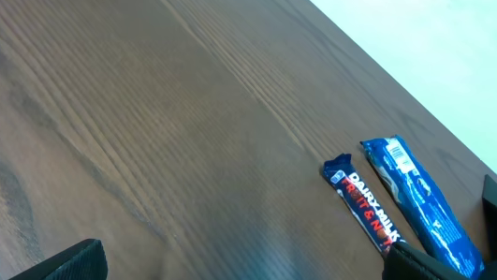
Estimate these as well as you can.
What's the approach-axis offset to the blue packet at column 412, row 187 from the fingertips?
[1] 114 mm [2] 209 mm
2
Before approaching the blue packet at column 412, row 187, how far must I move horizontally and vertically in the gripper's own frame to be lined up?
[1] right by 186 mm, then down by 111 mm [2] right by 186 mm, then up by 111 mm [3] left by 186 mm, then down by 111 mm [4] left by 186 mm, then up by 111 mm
1
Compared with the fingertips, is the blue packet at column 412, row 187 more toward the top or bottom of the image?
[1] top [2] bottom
1
